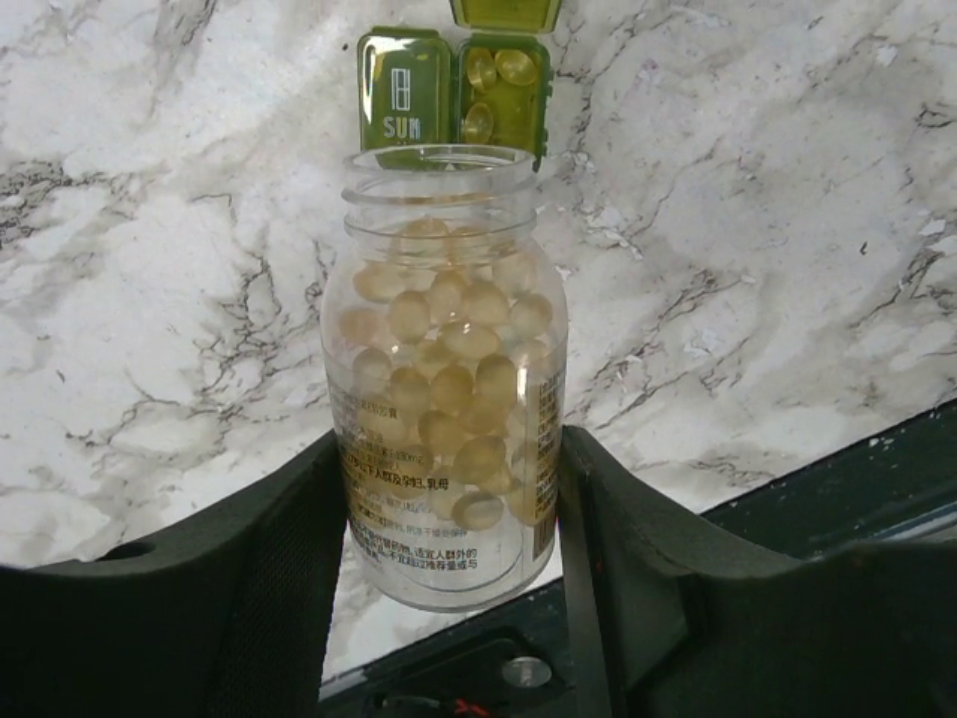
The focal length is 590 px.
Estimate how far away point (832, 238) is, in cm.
22.0
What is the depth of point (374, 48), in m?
0.172
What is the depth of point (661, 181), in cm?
21.1
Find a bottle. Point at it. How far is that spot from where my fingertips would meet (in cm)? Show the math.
Where the fingertips would meet: pixel (455, 439), depth ≈ 14.9 cm
Bottle: pixel (446, 314), depth ≈ 10.0 cm
Ahead = object depth - fingertip depth = 10.0 - 14.9 = -4.9 cm
Right of the fingertips ≈ 0.1 cm
Down from the fingertips ≈ -2.7 cm
Distance = sqrt(ahead^2 + right^2 + down^2) = sqrt((-4.9)^2 + 0.1^2 + (-2.7)^2) = 5.6 cm
